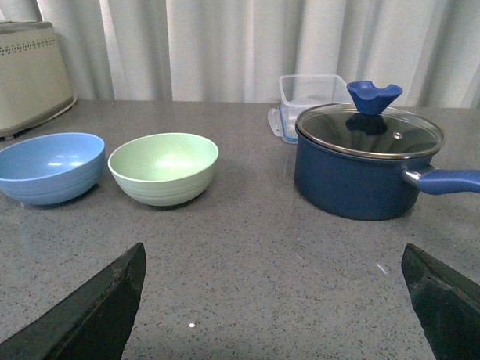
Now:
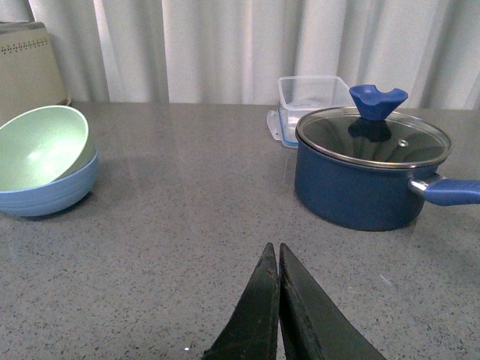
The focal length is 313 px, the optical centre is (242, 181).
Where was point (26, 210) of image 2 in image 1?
[37, 199]
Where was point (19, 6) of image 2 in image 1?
[28, 7]
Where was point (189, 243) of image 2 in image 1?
[193, 230]
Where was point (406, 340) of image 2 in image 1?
[398, 318]
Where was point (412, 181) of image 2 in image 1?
[406, 172]
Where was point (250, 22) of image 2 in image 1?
[252, 22]
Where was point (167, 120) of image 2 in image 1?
[171, 118]
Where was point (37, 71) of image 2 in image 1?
[45, 69]
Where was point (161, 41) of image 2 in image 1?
[165, 40]
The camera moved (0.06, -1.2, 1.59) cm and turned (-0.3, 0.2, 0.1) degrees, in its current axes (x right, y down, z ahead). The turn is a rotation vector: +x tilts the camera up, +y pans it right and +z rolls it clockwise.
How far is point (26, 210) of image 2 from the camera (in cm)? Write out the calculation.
Same point in image 1: (37, 199)
Lens distortion: small
With the camera's turn undone = (37, 199) rotated by (0.3, -0.2, -0.1) degrees = (36, 198)
Parallax in y = 198 − 210 = -12 px
Pixels from centre = 198 − 181 = 17 px
Depth = (focal length × move down − pixels from centre × move ahead) / parallax = (313 × (-1.2) − 17 × 1.59) / (-12) = (-375.6 − 27.03) / (-12) = -402.63 / (-12) = 33.6 cm
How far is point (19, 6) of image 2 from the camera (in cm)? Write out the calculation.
Same point in image 1: (28, 7)
Lens distortion: small
With the camera's turn undone = (28, 7) rotated by (0.3, -0.2, -0.1) degrees = (25, 5)
Parallax in x = 25 − 19 = 6 px, too small to triangulate
Estimated depth ≈ 67.4 cm
